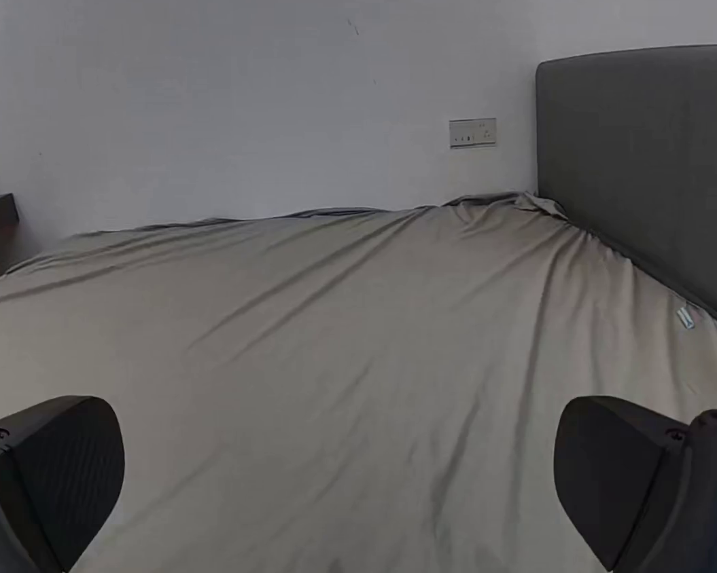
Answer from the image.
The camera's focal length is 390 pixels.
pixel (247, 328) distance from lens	73.1 cm
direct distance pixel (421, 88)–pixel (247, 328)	97.8 cm
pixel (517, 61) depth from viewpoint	113.2 cm
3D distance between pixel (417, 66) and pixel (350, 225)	59.1 cm
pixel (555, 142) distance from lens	111.5 cm
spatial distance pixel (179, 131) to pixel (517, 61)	125.0 cm
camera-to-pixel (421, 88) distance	118.3 cm
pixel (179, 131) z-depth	120.8 cm
